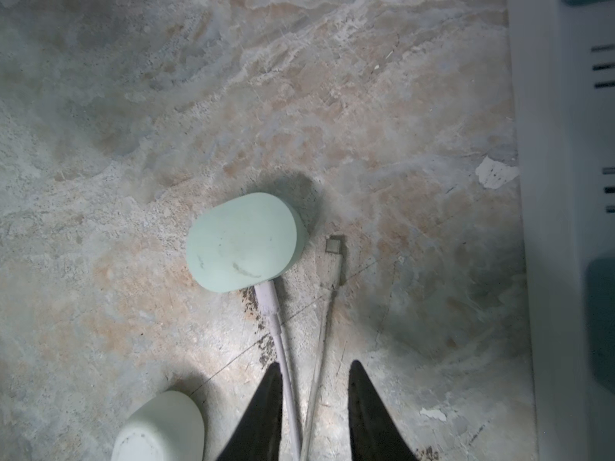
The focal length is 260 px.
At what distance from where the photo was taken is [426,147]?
13.3 centimetres

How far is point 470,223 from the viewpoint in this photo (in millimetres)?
126

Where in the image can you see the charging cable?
[272, 315]

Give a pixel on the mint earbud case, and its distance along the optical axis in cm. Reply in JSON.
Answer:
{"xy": [243, 241], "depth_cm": 12.1}

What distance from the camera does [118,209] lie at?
17.1 centimetres

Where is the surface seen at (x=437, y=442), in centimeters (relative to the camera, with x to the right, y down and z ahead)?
(6.2, 9.4, 12.4)

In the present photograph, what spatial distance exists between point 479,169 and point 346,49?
9.3 centimetres

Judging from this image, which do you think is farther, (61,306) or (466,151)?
(61,306)

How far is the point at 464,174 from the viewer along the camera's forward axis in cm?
12.8

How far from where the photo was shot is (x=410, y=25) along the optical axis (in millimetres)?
138

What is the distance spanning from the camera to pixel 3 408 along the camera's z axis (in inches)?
7.16

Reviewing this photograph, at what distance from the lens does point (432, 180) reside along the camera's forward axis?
131mm

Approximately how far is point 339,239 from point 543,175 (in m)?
0.090

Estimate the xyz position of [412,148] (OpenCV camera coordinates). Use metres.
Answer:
(0.055, -0.040, 0.134)

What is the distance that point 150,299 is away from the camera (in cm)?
16.2

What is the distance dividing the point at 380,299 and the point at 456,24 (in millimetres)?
139

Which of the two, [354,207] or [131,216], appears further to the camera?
[131,216]

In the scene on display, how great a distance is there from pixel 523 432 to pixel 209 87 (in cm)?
23.7

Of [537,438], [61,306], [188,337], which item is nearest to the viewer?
[537,438]
